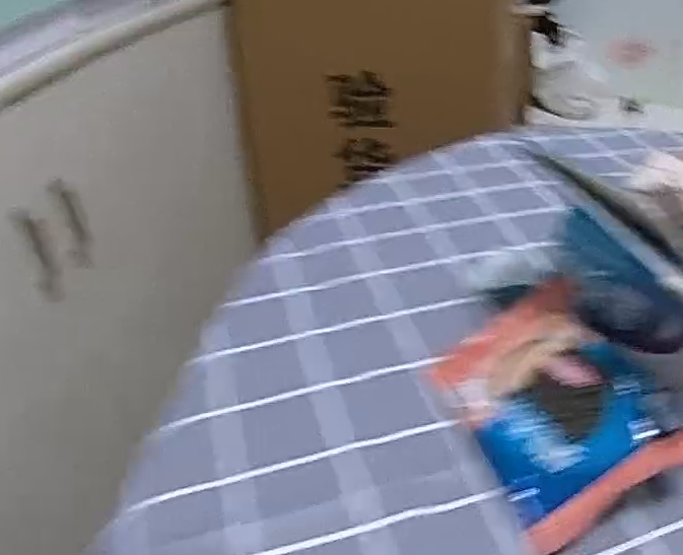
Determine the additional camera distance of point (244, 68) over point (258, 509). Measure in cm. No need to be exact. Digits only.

86

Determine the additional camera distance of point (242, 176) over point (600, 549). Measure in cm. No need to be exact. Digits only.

100

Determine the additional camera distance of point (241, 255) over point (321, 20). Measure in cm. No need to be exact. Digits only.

23

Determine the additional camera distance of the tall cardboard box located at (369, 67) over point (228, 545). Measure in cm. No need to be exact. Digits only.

81

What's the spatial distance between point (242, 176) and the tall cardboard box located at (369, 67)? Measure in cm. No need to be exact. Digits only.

32

